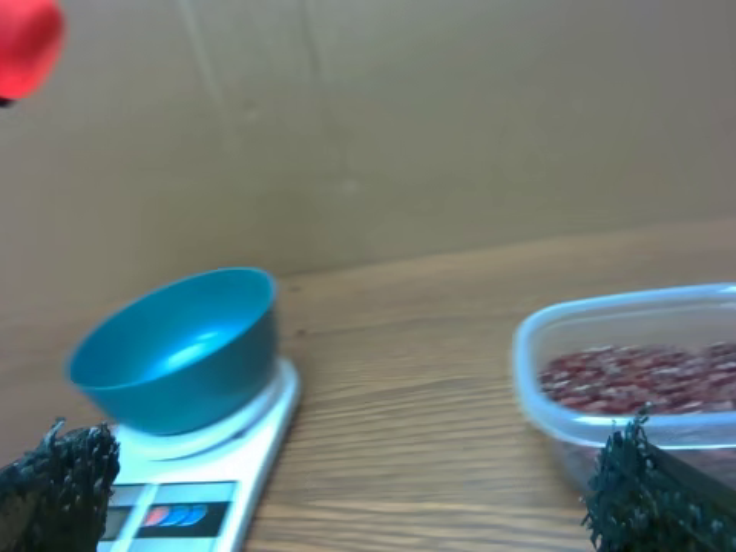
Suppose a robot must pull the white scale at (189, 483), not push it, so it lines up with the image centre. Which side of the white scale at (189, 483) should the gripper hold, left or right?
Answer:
Right
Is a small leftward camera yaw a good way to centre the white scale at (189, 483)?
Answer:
Yes
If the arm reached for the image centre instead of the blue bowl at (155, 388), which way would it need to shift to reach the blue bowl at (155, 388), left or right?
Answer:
Left
